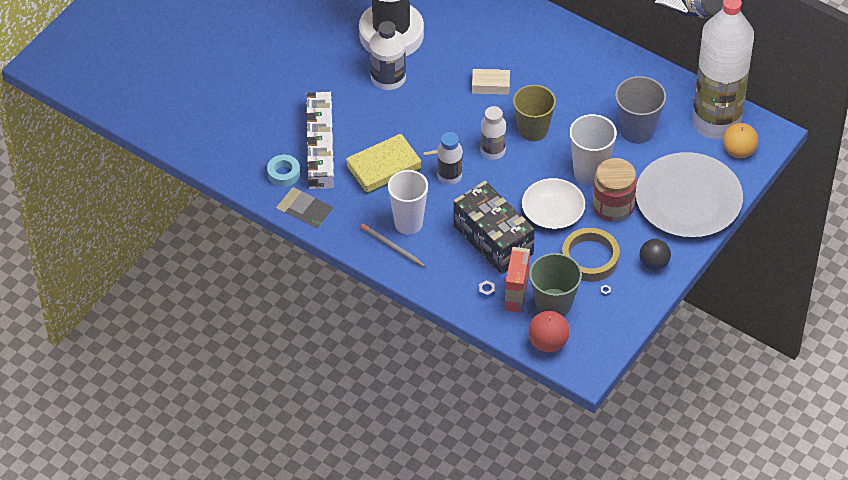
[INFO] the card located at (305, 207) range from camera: 4.40 m
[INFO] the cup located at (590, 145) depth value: 4.43 m
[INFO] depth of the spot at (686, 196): 4.41 m
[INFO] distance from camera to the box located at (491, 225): 4.29 m
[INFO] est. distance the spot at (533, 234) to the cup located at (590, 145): 0.23 m
